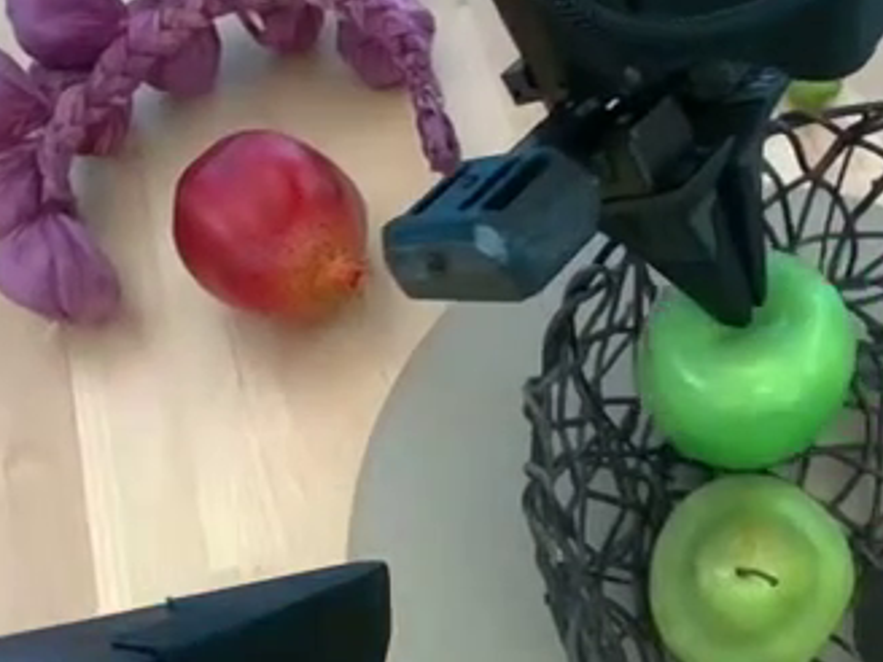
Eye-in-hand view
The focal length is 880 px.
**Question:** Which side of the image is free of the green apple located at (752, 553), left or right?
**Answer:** Left.

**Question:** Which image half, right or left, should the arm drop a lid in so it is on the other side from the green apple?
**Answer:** Left.

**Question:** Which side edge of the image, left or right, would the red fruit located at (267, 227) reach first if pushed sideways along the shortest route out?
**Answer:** Left.

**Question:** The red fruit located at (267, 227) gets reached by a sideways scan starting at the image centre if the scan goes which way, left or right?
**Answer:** Left.

